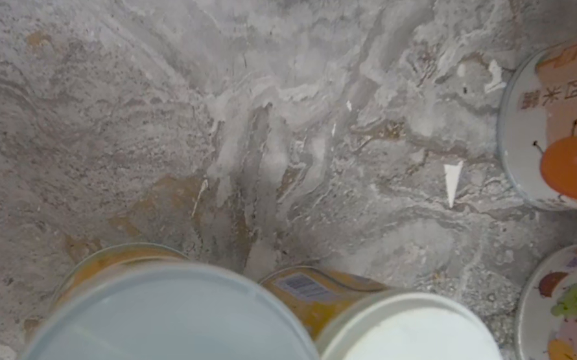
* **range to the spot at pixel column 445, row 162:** 225mm.
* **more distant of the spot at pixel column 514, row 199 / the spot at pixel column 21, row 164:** The spot at pixel column 514, row 199.
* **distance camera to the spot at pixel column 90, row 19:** 161mm.
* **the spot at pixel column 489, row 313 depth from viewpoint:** 233mm.
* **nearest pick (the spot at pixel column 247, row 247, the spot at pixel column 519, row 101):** The spot at pixel column 247, row 247.
